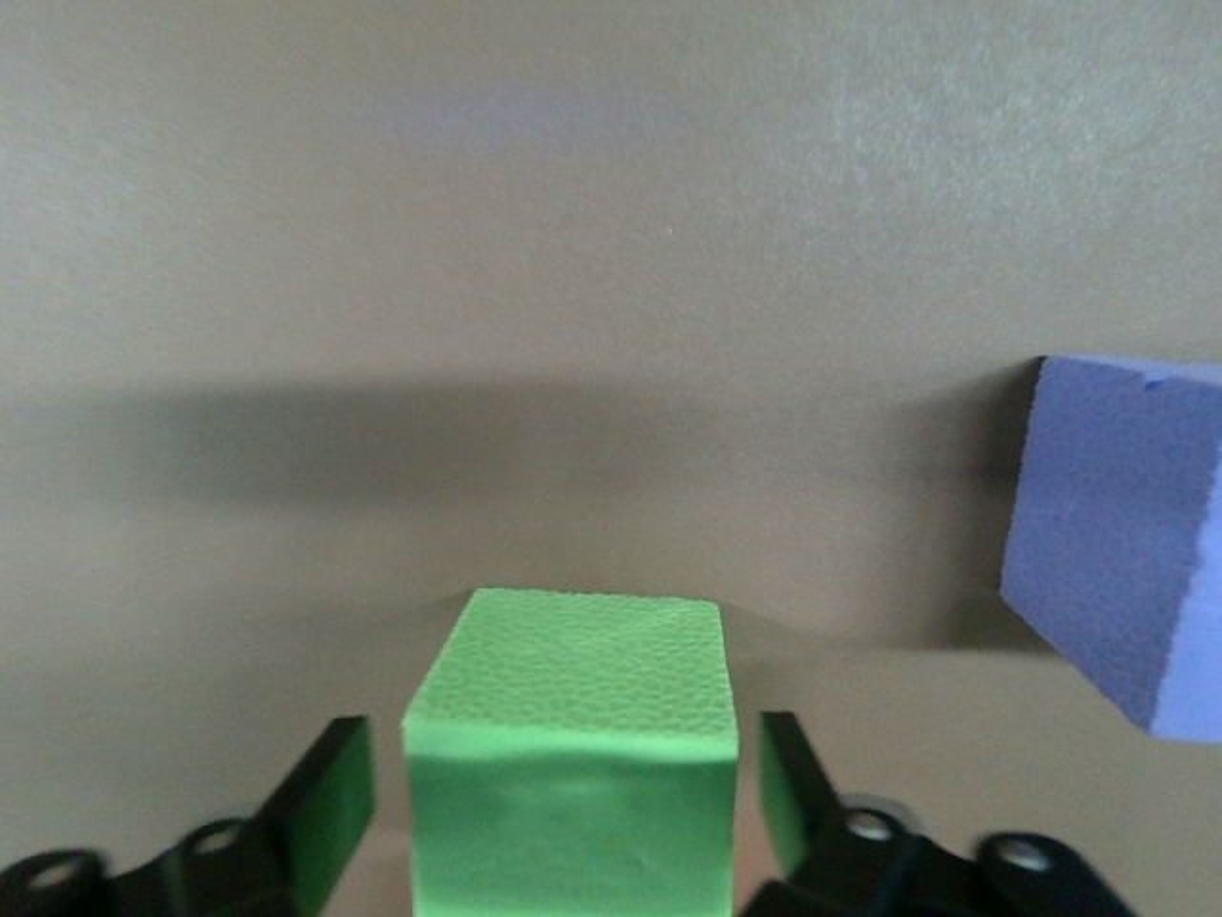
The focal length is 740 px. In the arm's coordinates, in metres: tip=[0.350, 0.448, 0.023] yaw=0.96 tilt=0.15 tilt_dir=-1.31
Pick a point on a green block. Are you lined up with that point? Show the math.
Green block: at (569, 734)
Spot straight below the gripper: (566, 730)
Error right in the picture ~ 0.006 m
Error up in the picture ~ 0.023 m
Picture right, in the arm's axes = (cos(yaw), sin(yaw)) = (cos(0.96), sin(0.96)) = (0.574, 0.819)
Picture up, in the arm's axes = (-sin(yaw), cos(yaw)) = (-0.819, 0.574)
Move = error right * picture right + error up * picture up = 0.006 * (0.574, 0.819) + 0.023 * (-0.819, 0.574) = (-0.015, 0.018) m
Target = tip + move = (0.350, 0.448) + (-0.015, 0.018) = (0.335, 0.466) m
Length of the move = sqrt((-0.015)**2 + 0.018**2) = 0.023 m
Lined up (within 0.02 m)? 0.023 >= 0.02, so no
